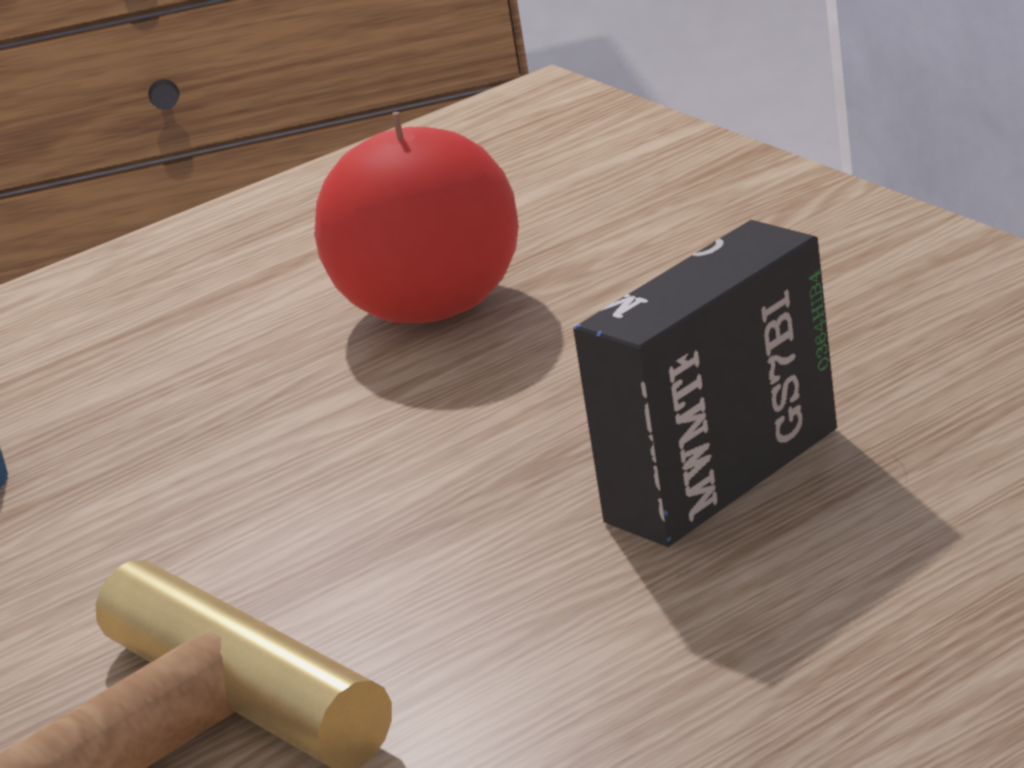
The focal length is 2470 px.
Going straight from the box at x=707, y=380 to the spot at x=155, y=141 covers 60.5 inches.
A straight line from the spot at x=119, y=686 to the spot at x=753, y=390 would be 8.7 inches long.
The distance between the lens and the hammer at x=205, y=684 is 27.8 inches.
